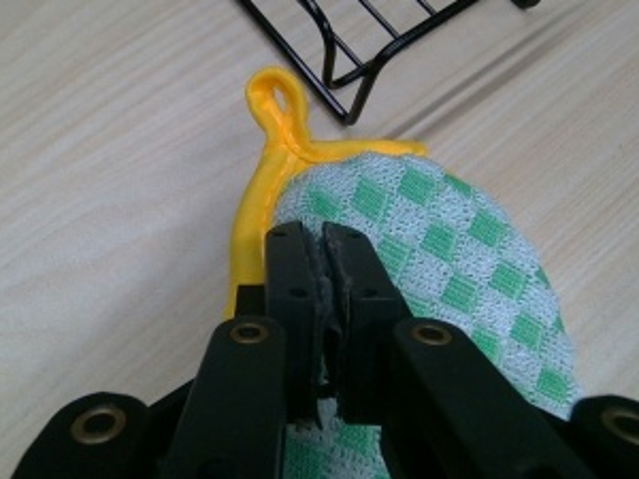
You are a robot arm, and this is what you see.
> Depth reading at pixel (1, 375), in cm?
It's roughly 14.1 cm from the lens.
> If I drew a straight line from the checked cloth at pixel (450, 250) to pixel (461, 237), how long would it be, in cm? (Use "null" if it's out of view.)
Best guess: 0.6 cm.
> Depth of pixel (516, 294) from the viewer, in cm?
It's 13.9 cm away.
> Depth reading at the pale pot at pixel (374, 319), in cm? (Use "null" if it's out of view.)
null
